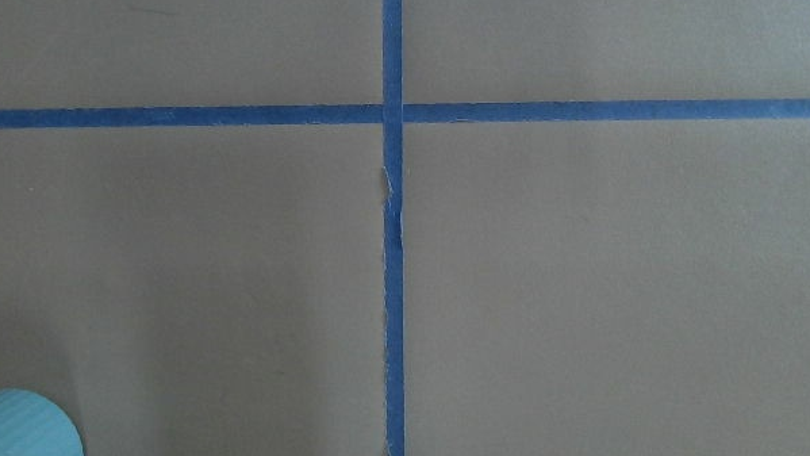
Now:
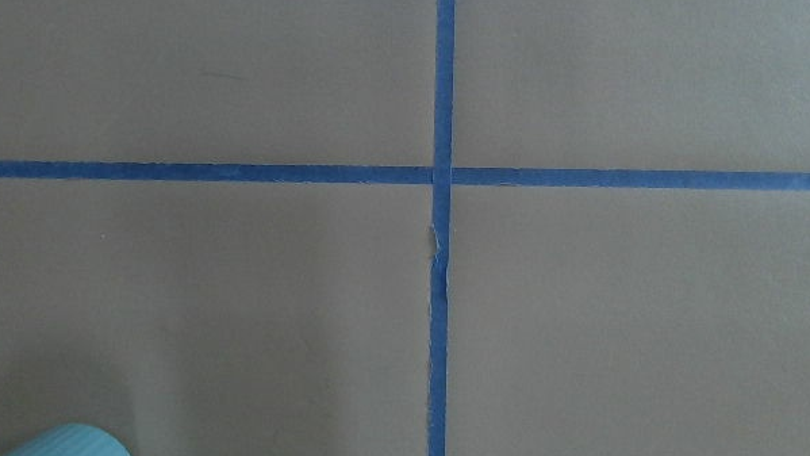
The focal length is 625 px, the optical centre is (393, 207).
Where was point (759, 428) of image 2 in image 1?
[735, 372]
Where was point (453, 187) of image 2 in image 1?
[405, 125]
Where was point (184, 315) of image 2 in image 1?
[122, 272]
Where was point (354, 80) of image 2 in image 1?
[295, 12]
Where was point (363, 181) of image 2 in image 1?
[307, 122]
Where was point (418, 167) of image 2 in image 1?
[367, 104]
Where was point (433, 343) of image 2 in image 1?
[388, 292]
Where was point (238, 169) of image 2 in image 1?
[172, 113]
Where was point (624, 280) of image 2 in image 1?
[589, 220]
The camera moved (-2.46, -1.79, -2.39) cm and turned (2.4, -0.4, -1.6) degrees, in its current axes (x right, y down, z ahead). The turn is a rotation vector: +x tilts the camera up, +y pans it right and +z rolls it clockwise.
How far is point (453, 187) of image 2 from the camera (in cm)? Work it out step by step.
Match in image 1: (405, 125)
Lens distortion: small
With the camera's turn undone = (405, 125) rotated by (-2.4, 0.4, 1.6) degrees = (411, 152)
Disparity in x = 411 − 453 = -42 px
Pixels from centre = 411 − 393 = 18 px
Depth = (focal length × move right − pixels from centre × move ahead) / disparity = (625 × (-2.46) − 18 × (-2.39)) / (-42) = (-1537.5 − (-43.02)) / (-42) = -1494.48 / (-42) = 35.6 cm
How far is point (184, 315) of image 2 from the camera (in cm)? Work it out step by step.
Match in image 1: (122, 272)
Lens distortion: small
With the camera's turn undone = (122, 272) rotated by (-2.4, 0.4, 1.6) degrees = (124, 291)
Disparity in x = 124 − 184 = -60 px
Pixels from centre = 124 − 393 = -269 px
Depth = (focal length × move right − pixels from centre × move ahead) / disparity = (625 × (-2.46) − (-269) × (-2.39)) / (-60) = (-1537.5 − 642.91) / (-60) = -2180.41 / (-60) = 36.3 cm
